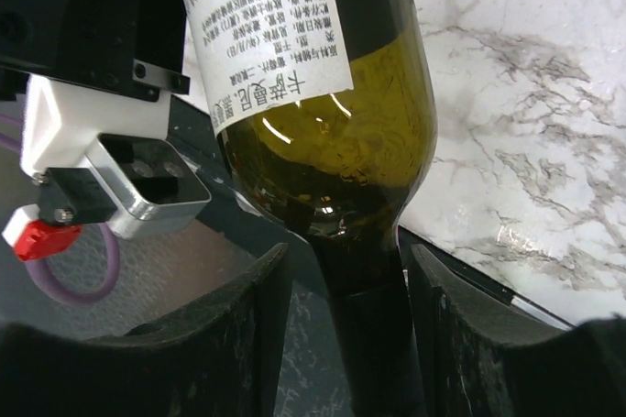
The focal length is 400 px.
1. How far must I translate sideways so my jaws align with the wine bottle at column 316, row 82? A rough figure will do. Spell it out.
Eight millimetres left
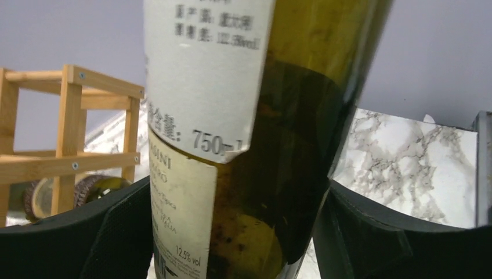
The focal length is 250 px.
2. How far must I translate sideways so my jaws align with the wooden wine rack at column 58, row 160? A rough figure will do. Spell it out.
One hundred ninety-four millimetres left
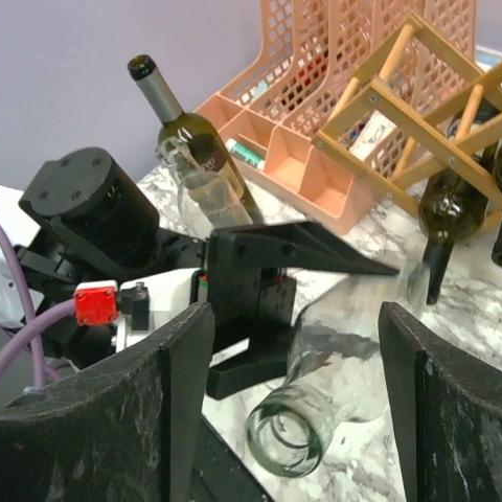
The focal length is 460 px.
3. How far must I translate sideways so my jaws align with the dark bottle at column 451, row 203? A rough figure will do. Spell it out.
One hundred fifty-six millimetres right
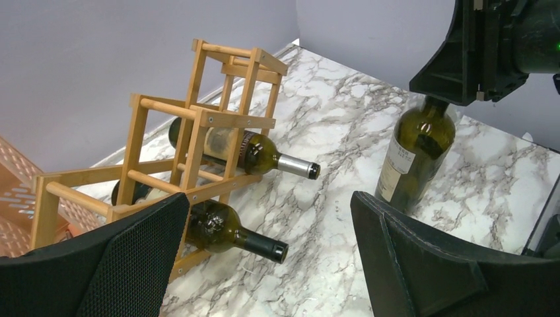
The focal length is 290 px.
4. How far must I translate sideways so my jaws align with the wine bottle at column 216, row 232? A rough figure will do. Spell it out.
Eighty-four millimetres left
